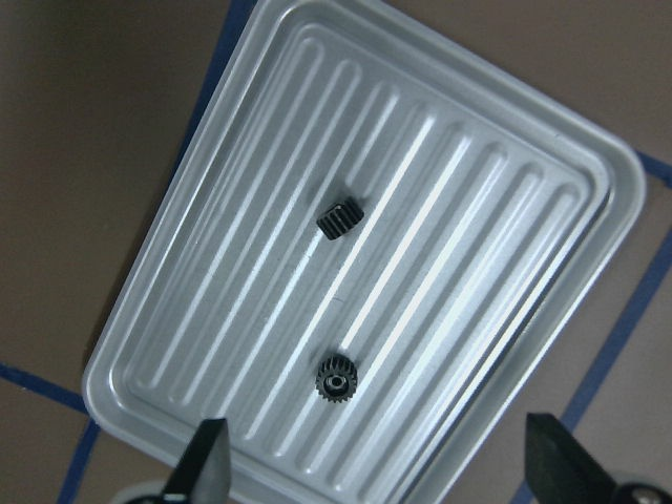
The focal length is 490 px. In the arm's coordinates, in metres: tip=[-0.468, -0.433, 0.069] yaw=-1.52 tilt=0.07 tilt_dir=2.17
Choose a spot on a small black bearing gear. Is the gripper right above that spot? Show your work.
Small black bearing gear: pixel (337, 373)
Spot straight below the gripper: (371, 338)
Gap right in the image: about -0.018 m
Gap up in the image: about -0.016 m
Image right, in the arm's axes = (cos(yaw), sin(yaw)) = (cos(-1.52), sin(-1.52)) = (0.051, -0.999)
Image up, in the arm's axes = (-sin(yaw), cos(yaw)) = (0.999, 0.051)
Move = gap right * image right + gap up * image up = -0.018 * (0.051, -0.999) + (-0.016) * (0.999, 0.051) = (-0.017, 0.017) m
New position = tip + move = (-0.468, -0.433) + (-0.017, 0.017) = (-0.485, -0.416) m
Length of the move = sqrt((-0.017)^2 + 0.017^2) = 0.024 m
Lined up (within 0.02 m)? 0.024 >= 0.02, so no
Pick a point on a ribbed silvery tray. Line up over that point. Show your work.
Ribbed silvery tray: pixel (500, 200)
Spot straight below the gripper: (371, 338)
Gap right in the image: about 0.062 m
Gap up in the image: about 0.070 m
Image right, in the arm's axes = (cos(yaw), sin(yaw)) = (cos(-1.52), sin(-1.52)) = (0.051, -0.999)
Image up, in the arm's axes = (-sin(yaw), cos(yaw)) = (0.999, 0.051)
Move = gap right * image right + gap up * image up = 0.062 * (0.051, -0.999) + 0.070 * (0.999, 0.051) = (0.073, -0.058) m
New position = tip + move = (-0.468, -0.433) + (0.073, -0.058) = (-0.395, -0.491) m
Length of the move = sqrt(0.073^2 + (-0.058)^2) = 0.093 m
Lined up before the move (within 0.02 m)? 0.093 >= 0.02, so no
